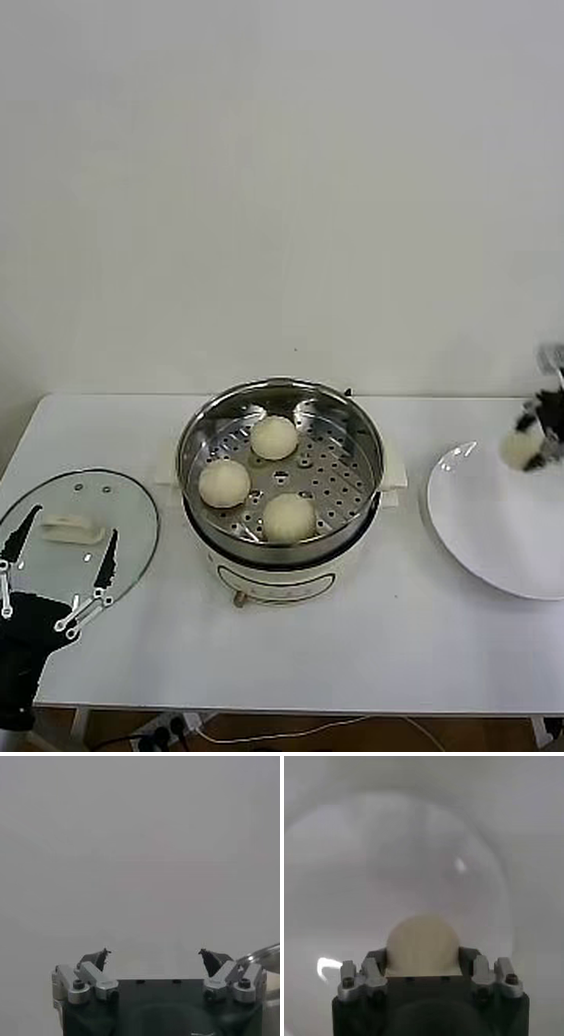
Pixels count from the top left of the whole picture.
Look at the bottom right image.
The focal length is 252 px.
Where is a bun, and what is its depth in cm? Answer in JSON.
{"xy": [422, 945], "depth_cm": 22.7}
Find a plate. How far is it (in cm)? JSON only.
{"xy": [307, 909], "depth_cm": 30.3}
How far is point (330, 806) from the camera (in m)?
0.295
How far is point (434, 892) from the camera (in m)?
0.325
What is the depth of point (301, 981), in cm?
30.0
